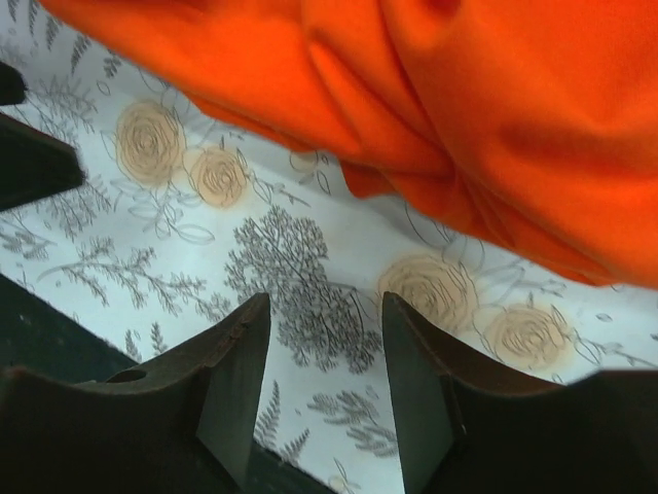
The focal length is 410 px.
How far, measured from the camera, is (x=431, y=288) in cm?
16.5

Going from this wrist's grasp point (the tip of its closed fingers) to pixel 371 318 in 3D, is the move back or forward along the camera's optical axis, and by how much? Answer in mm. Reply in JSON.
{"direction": "forward", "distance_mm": 26}

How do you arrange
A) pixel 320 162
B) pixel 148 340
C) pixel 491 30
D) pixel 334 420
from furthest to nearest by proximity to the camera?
pixel 148 340, pixel 334 420, pixel 320 162, pixel 491 30

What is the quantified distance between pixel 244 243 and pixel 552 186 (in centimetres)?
13.1

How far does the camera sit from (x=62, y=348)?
0.783 ft

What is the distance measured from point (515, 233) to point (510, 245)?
0.011 metres

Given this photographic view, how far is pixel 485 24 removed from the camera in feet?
0.271

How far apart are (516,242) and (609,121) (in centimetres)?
4.2

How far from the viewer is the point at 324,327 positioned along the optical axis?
18.3cm

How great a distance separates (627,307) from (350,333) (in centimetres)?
10.6

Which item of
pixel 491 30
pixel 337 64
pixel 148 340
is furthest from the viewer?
pixel 148 340

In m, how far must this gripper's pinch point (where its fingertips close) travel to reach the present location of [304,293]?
0.034

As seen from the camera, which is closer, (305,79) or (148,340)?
(305,79)

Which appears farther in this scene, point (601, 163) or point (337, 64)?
point (337, 64)

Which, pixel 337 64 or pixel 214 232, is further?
pixel 214 232

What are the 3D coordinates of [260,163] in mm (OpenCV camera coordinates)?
(-30, -39, 177)

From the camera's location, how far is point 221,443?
8.4 cm

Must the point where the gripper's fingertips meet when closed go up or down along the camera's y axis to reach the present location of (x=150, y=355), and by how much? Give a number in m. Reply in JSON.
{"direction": "down", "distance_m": 0.037}

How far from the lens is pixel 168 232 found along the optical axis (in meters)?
0.198

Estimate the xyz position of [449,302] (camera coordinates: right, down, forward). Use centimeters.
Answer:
(4.9, 2.0, 16.4)

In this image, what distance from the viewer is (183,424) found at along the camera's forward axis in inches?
2.50

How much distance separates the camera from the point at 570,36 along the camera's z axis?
83 millimetres

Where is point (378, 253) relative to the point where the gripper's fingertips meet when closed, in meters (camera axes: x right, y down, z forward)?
(0.022, -0.018, 0.019)

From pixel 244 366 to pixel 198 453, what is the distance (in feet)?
0.114

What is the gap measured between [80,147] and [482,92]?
20.0 centimetres

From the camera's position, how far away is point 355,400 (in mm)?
185

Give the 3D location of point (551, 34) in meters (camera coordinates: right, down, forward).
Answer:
(0.046, -0.045, 0.083)
